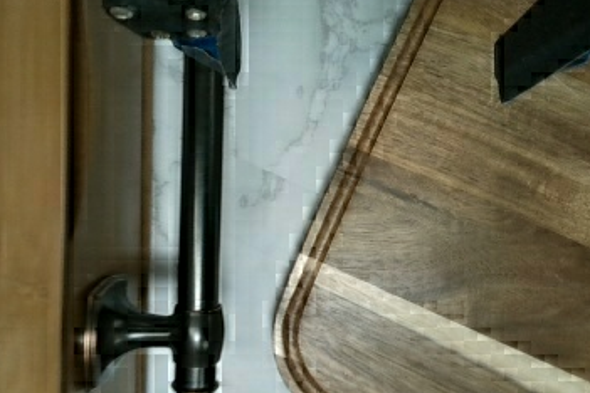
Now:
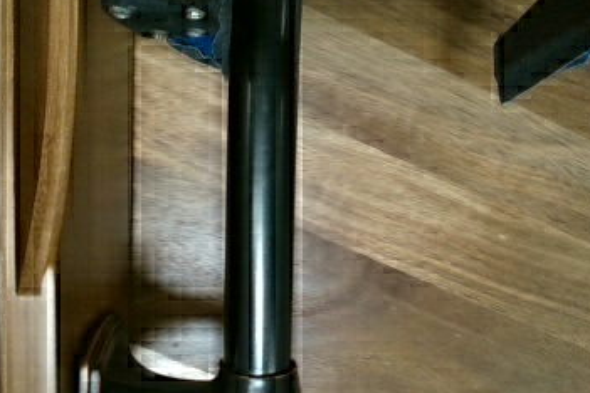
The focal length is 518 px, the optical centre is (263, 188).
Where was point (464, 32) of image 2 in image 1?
out of view
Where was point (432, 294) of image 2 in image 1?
out of view
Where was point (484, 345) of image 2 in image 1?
out of view
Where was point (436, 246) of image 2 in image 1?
out of view
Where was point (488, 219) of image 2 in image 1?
out of view
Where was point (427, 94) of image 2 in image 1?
out of view
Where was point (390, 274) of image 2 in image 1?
out of view
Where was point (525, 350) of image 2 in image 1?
out of view
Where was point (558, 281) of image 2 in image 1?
out of view
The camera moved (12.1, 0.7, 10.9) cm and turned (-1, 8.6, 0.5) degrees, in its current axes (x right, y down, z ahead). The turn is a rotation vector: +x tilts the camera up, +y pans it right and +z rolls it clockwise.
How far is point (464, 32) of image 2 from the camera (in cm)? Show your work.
In image 1: out of view, so can't triangulate
Depth ≈ 22.3 cm
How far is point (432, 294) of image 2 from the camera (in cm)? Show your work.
In image 1: out of view, so can't triangulate
Depth ≈ 23.0 cm
